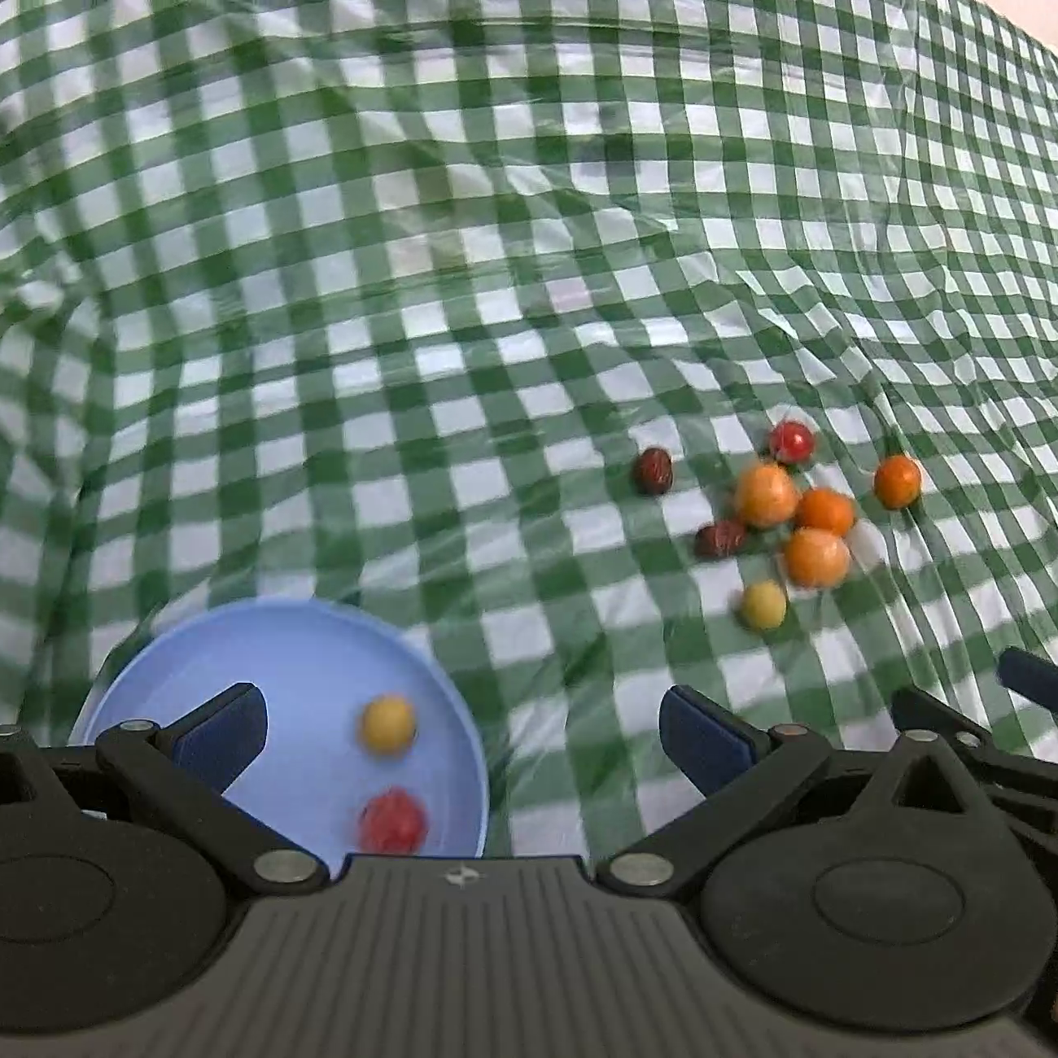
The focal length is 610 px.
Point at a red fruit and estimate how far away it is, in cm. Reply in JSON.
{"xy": [392, 824], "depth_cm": 23.3}
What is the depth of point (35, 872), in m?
0.047
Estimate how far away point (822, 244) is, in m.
0.491
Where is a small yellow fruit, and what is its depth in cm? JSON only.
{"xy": [387, 725], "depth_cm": 26.5}
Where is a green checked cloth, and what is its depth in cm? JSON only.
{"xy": [343, 299], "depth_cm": 46.0}
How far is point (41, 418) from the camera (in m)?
0.348
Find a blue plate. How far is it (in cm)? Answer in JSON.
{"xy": [320, 659], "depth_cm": 29.4}
